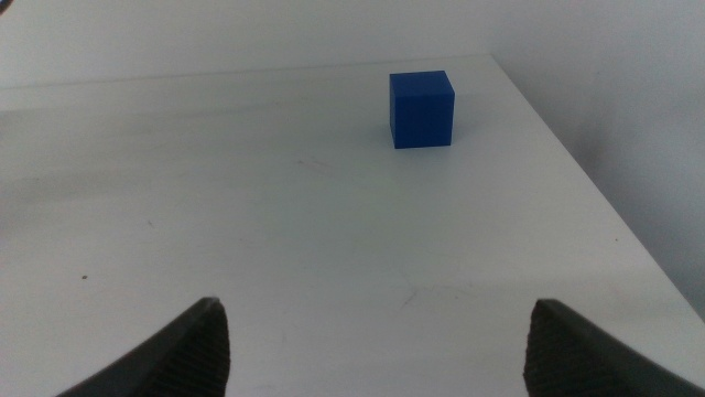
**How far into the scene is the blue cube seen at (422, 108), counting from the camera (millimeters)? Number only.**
426

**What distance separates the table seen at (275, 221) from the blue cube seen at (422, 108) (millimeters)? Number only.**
160

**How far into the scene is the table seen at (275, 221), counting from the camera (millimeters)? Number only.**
374

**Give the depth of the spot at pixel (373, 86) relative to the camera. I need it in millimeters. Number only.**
569

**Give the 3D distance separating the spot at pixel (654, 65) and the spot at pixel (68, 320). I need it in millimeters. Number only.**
570

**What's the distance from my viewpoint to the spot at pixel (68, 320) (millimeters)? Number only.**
304

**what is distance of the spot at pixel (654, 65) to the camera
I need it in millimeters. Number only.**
513

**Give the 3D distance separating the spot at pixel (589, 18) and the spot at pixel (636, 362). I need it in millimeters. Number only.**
625

